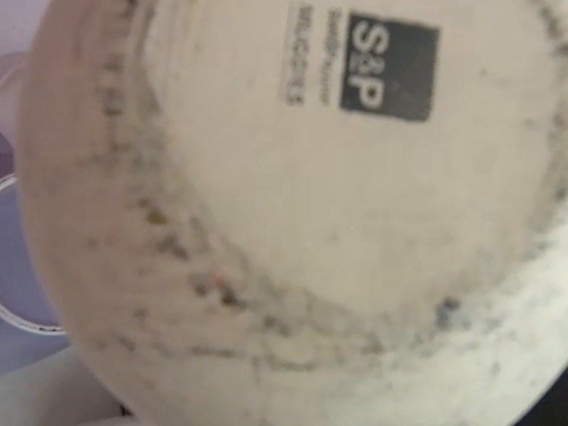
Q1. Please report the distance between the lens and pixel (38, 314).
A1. It's roughly 0.233 m from the lens.

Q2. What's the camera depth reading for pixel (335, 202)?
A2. That's 0.050 m.

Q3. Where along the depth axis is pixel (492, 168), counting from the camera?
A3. 0.051 m or so.

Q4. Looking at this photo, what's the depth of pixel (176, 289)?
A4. It's about 0.054 m away.

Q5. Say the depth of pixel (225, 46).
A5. 0.053 m or so.

